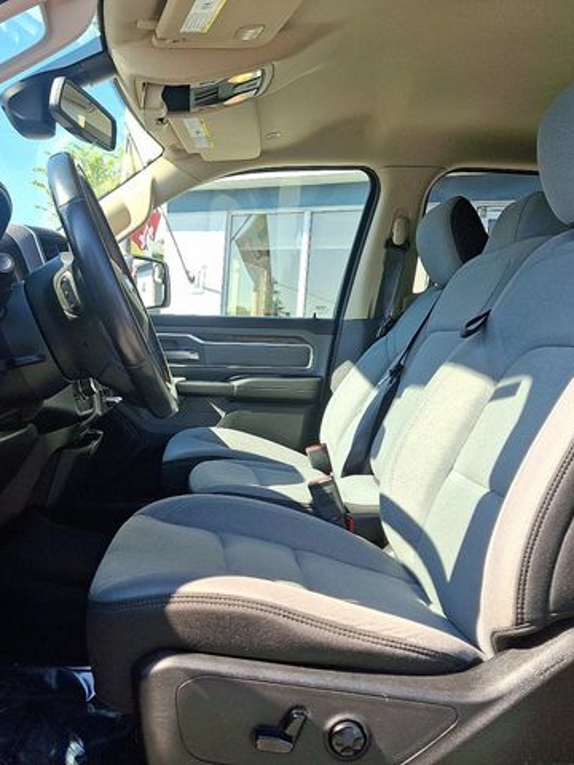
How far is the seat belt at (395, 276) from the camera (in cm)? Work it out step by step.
Opposite edges: (402, 214), (383, 335)
Actual size ≈ 36.0 cm
Apparent size = √((402 − 383)² + (335 − 214)²) = 122 px
Focal length ≈ 740 px
Depth = focal length × actual size ÷ apparent size = 740 × 36.0 ÷ 122 = 218.4 cm
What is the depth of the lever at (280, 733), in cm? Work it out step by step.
Opposite edges: (253, 744), (308, 715)
Actual size ≈ 6.0 cm
Apparent size = √((308 − 253)² + (744 − 715)²) = 62 px
Depth = focal length × actual size ÷ apparent size = 740 × 6.0 ÷ 62 = 71.6 cm
